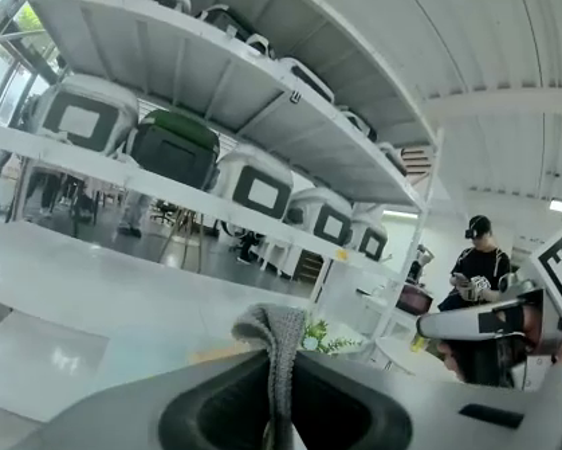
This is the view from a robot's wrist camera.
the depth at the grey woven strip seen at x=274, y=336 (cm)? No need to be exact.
9 cm
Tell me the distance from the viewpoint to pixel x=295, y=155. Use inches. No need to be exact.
44 in
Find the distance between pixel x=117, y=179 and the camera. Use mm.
371 mm
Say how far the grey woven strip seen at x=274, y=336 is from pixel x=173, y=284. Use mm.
874 mm
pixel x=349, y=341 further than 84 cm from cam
No
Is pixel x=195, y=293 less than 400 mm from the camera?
No
